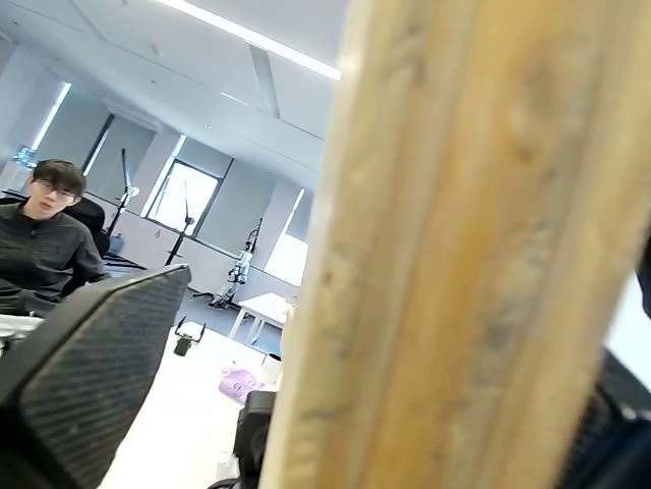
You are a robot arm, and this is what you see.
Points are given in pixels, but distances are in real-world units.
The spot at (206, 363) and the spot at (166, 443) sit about 46 cm from each other.
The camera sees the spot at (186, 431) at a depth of 69 cm.
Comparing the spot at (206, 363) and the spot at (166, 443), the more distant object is the spot at (206, 363).
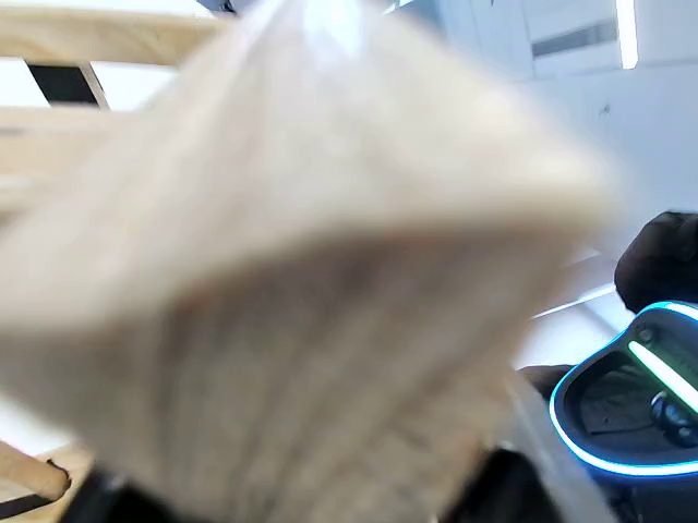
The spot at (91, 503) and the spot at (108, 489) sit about 1 cm from each other.
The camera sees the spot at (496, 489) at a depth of 9 cm.
